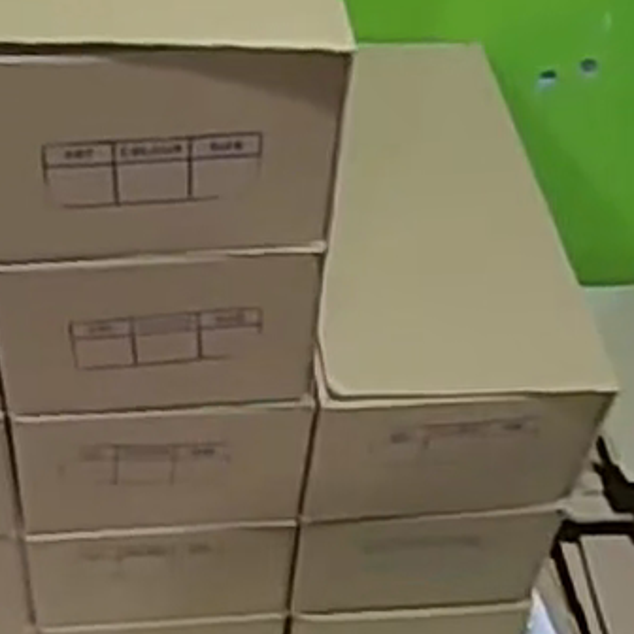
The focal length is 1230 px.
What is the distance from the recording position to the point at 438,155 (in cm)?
62.5

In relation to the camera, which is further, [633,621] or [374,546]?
[633,621]

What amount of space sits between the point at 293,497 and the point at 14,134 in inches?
10.51

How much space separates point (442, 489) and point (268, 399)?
0.375 ft

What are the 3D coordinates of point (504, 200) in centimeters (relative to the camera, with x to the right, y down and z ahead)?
(9.4, -5.9, 63.5)

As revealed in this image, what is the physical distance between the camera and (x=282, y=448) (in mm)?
593

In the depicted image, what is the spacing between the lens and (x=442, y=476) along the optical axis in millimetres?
617

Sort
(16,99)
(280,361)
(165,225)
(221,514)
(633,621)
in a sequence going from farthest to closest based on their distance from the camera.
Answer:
(633,621)
(221,514)
(280,361)
(165,225)
(16,99)

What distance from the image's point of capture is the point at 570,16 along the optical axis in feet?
2.53

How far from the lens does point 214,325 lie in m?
0.52

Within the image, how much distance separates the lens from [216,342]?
1.739 feet

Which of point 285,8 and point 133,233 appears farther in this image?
point 133,233

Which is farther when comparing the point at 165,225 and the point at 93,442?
the point at 93,442

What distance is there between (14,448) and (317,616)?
0.787ft

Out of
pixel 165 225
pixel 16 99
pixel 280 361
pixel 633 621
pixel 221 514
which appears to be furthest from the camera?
pixel 633 621

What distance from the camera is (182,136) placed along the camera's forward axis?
1.445ft

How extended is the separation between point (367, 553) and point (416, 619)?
112 mm

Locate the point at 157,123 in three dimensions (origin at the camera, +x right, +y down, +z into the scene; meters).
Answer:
(-0.057, -0.069, 0.433)

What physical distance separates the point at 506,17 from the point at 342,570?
0.35m

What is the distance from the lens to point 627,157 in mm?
852

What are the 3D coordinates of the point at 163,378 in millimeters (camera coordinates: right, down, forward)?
(-68, 27, 542)

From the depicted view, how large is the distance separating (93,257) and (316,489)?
197 millimetres

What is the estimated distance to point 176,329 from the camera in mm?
521
